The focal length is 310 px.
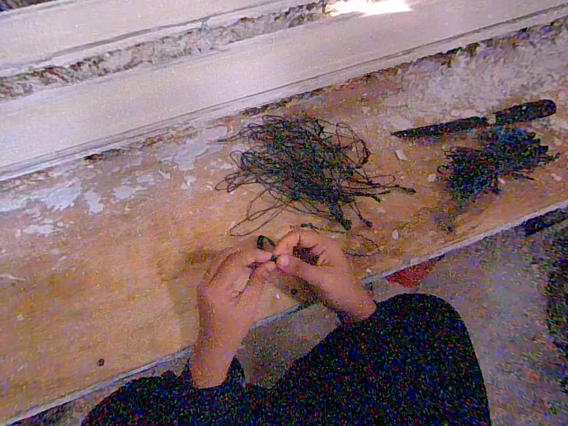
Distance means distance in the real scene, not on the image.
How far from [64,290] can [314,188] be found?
1.133 feet

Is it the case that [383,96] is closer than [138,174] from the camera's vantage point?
No

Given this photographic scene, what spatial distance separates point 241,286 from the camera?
394mm

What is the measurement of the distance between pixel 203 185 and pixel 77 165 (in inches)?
7.30

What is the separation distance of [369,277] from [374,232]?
6.3cm

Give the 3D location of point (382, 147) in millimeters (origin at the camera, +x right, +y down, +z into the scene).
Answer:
(152, -102, 484)

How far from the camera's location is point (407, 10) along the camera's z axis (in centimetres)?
55.4

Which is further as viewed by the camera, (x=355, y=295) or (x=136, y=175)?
(x=136, y=175)

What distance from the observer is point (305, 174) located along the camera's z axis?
44.8 cm

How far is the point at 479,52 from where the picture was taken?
1.839 ft

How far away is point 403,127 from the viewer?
503 millimetres

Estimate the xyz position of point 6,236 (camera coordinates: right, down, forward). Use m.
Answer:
(-0.364, 0.030, 0.411)

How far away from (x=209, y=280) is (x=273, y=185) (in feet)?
0.510

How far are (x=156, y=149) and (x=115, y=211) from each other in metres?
0.109

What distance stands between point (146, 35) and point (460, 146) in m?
0.528

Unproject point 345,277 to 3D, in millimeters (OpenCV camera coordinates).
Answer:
(79, 82, 400)

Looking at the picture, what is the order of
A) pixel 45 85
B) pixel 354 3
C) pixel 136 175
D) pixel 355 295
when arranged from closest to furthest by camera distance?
pixel 355 295 < pixel 136 175 < pixel 45 85 < pixel 354 3

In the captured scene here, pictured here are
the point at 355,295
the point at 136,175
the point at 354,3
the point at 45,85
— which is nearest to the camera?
the point at 355,295

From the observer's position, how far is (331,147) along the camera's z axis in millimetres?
469

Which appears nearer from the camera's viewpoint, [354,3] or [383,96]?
[383,96]

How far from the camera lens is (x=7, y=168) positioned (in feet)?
1.364

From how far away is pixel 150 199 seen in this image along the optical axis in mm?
440

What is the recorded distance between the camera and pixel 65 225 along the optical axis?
422mm
